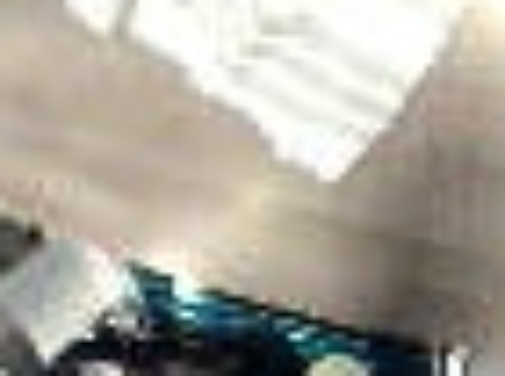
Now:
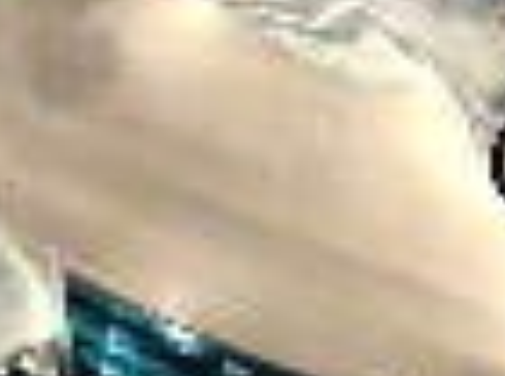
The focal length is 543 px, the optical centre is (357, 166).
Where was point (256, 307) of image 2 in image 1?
[267, 265]
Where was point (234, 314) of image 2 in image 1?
[252, 273]
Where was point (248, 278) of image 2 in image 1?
[254, 242]
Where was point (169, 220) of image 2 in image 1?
[174, 202]
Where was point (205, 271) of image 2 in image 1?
[217, 240]
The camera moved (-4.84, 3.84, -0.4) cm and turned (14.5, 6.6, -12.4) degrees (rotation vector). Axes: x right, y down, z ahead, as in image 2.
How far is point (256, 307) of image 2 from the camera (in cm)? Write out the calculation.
In image 1: (267, 265)
Lens distortion: small
With the camera's turn undone = (267, 265) rotated by (-14.5, -6.6, 12.4) degrees = (154, 389)
Disparity in x = 154 - 256 = -102 px
Pixels from centre = 154 - 357 = -203 px
Depth = (focal length * move right - pixels from centre * move ahead) / disparity = (543 * (-4.84) - (-203) * (-0.4)) / (-102) = (-2628.12 - 81.2) / (-102) = -2709.32 / (-102) = 26.6 cm
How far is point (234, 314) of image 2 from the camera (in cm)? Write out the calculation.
In image 1: (252, 273)
Lens distortion: small
With the camera's turn undone = (252, 273) rotated by (-14.5, -6.6, 12.4) degrees = (134, 396)
Disparity in x = 134 - 234 = -100 px
Pixels from centre = 134 - 357 = -223 px
Depth = (focal length * move right - pixels from centre * move ahead) / disparity = (543 * (-4.84) - (-223) * (-0.4)) / (-100) = (-2628.12 - 89.2) / (-100) = -2717.32 / (-100) = 27.2 cm
